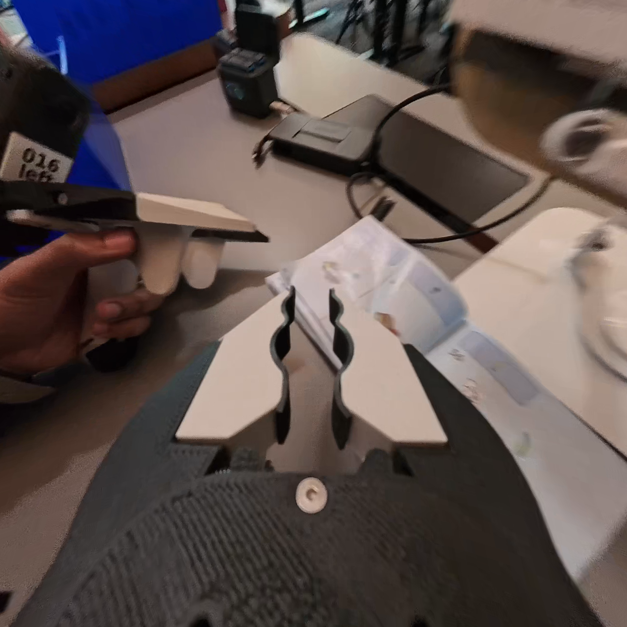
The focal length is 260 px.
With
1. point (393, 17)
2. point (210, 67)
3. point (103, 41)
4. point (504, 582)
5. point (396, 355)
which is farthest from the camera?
point (393, 17)

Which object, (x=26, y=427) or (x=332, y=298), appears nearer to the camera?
(x=332, y=298)

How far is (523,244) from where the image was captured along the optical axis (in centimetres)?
23.1

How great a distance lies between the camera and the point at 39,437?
7.87 inches

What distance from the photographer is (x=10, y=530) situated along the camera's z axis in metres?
0.173

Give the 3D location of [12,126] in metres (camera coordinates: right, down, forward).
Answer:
(-0.184, -0.114, 0.161)

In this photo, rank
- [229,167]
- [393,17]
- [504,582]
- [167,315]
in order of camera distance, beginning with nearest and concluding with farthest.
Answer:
[504,582] → [167,315] → [229,167] → [393,17]

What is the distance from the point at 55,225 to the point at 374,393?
0.212 m

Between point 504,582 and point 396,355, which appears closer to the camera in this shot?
point 504,582

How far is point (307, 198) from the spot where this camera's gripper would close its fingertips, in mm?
181

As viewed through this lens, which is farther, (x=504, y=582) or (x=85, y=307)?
(x=85, y=307)

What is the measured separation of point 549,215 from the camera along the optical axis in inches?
9.54

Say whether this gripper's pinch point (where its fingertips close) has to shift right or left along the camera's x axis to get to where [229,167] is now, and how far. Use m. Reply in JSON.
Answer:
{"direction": "left", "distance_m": 0.106}

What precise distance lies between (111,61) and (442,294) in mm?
601

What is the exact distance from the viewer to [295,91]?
1.323 ft

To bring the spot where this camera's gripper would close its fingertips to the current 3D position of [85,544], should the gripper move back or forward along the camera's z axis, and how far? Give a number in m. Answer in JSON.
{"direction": "back", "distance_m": 0.106}

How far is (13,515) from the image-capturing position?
0.177m

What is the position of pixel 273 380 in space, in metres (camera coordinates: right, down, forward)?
(-0.012, 0.020, 0.079)

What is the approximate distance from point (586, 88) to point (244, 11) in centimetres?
42.2

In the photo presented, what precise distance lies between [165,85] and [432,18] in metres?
2.681

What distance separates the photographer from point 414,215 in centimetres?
26.5

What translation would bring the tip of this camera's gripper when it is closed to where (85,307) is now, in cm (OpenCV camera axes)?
(-16.5, 1.0, 3.7)

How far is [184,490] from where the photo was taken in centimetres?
5.0

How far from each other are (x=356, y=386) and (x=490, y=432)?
0.034 metres

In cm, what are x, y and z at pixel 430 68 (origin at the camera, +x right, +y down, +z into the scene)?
(79.0, -165.4, 177.6)

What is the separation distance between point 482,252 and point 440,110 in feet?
0.763

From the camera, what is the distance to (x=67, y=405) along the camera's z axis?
0.687 feet
